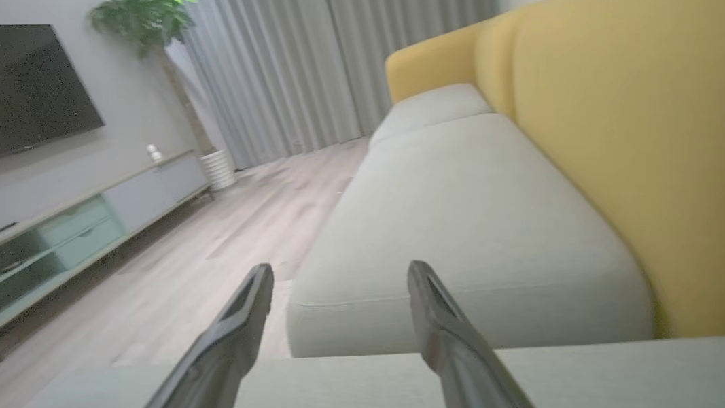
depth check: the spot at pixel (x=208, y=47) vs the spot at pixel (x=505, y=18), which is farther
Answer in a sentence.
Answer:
The spot at pixel (x=208, y=47) lies farther out.
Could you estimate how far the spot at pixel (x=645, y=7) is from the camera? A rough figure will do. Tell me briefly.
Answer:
Close to 489 mm.
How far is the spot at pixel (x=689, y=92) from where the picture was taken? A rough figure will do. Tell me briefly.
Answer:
Estimated at 390 mm.
